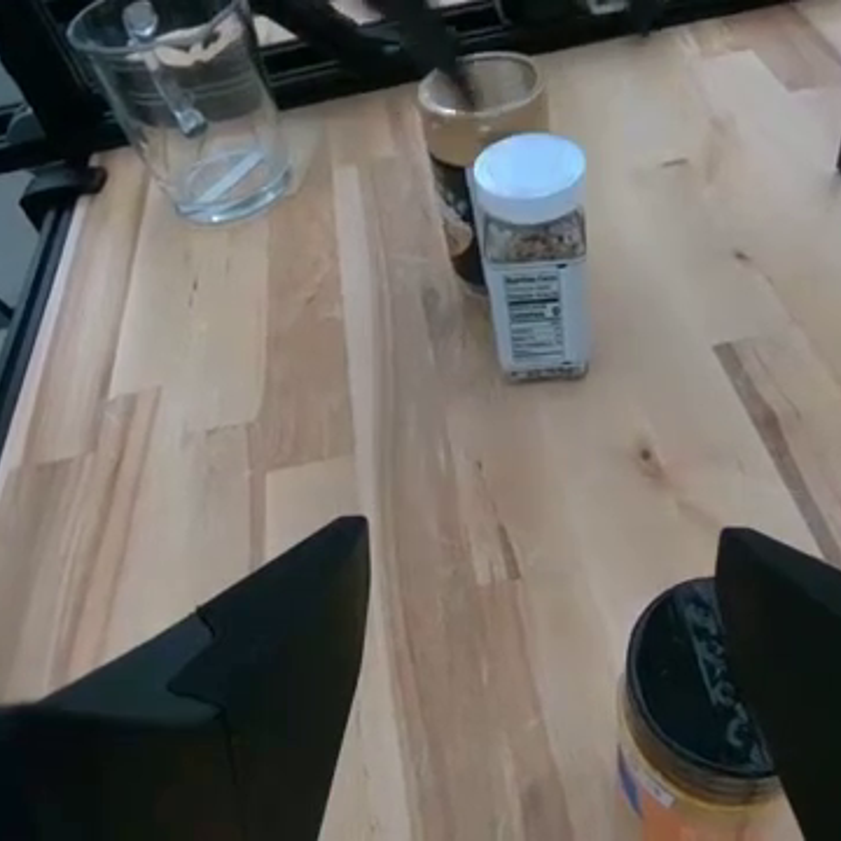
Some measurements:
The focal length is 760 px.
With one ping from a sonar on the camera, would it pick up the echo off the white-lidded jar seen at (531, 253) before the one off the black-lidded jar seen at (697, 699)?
no
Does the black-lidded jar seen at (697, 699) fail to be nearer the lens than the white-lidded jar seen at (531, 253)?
no
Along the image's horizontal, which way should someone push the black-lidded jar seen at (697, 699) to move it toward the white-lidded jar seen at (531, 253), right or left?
left
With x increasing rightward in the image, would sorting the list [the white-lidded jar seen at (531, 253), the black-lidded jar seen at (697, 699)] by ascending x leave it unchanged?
yes
